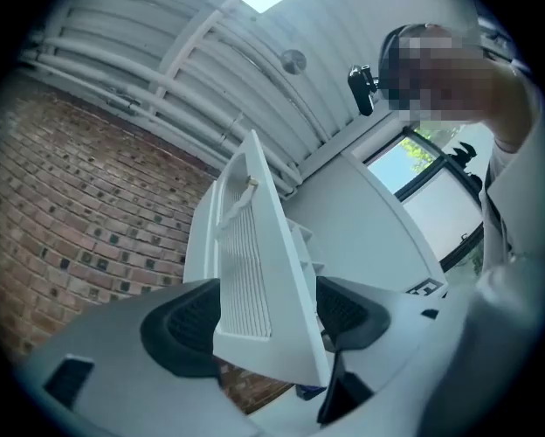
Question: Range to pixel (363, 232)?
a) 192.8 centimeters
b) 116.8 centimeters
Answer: b

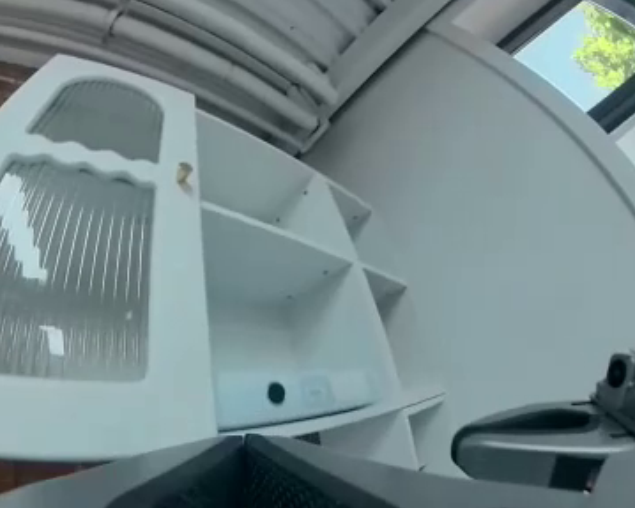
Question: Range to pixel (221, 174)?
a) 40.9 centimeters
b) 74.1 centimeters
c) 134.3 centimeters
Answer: b

